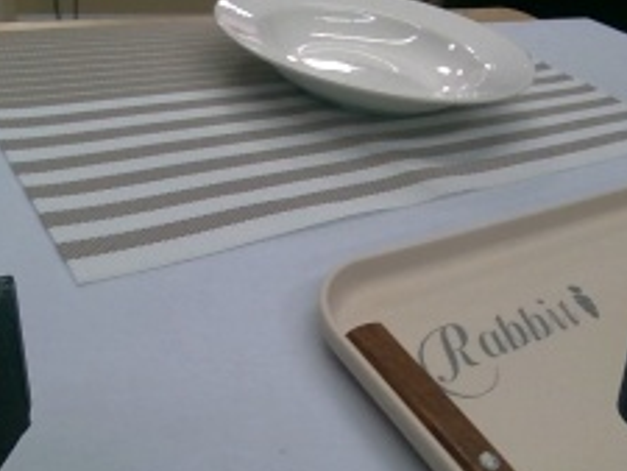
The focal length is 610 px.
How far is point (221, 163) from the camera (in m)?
0.310
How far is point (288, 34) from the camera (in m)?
0.435
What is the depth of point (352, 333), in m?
0.207
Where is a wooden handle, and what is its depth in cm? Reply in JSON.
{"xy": [466, 444], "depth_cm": 17.6}
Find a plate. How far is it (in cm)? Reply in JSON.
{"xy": [383, 54], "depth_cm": 45.3}
